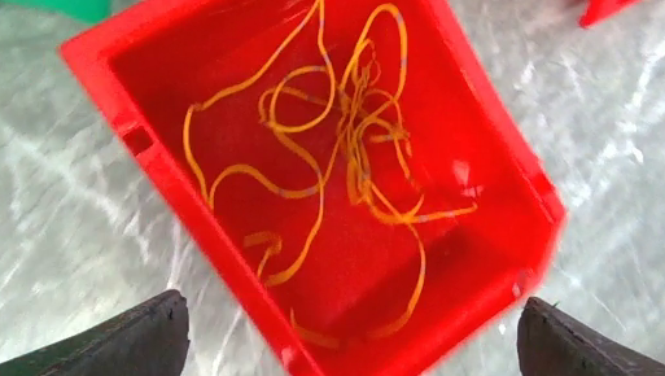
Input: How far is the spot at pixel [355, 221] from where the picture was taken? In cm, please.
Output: 27.0 centimetres.
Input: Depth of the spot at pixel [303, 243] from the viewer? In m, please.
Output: 0.264 metres.
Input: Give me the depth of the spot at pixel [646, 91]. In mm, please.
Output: 315 millimetres.
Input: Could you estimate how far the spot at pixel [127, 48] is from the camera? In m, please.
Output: 0.181 metres.
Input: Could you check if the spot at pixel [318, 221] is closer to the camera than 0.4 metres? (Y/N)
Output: Y.
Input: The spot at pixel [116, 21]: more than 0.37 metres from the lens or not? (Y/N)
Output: N.
